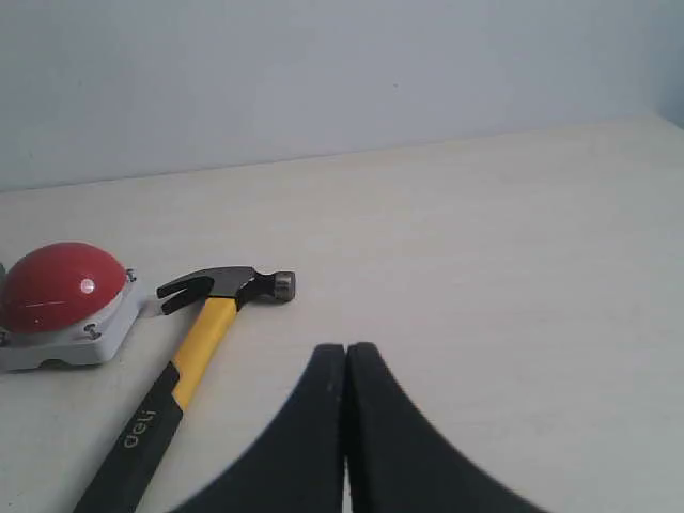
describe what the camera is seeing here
A claw hammer with a yellow and black handle lies beside a red dome button on a pale tabletop, with dark gripper fingers at the bottom of the view.

With the hammer at column 203, row 342 as zero, what's the depth of the spot at pixel column 471, row 21? Roughly is fine.
25cm

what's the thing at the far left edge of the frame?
It's a red dome-shaped push button on a light grey base.

Where along the depth axis is the spot at pixel column 140, row 461, counting from the camera? Roughly is fine.
29cm

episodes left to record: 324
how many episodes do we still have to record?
There are 324 episodes left to record.

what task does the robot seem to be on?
probably picking up the hammer, maybe to hit the button

